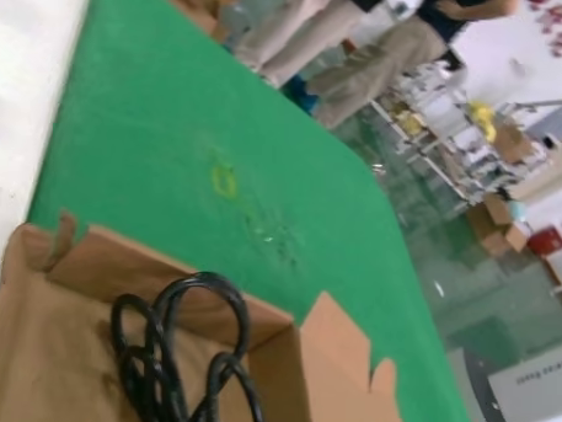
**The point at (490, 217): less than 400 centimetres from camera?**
no

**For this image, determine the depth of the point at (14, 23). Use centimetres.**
42.2 centimetres

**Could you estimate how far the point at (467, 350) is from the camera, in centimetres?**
218.2 centimetres

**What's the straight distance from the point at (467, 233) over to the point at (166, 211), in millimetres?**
4832 millimetres

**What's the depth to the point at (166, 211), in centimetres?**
41.9 centimetres

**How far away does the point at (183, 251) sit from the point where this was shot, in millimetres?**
405 millimetres

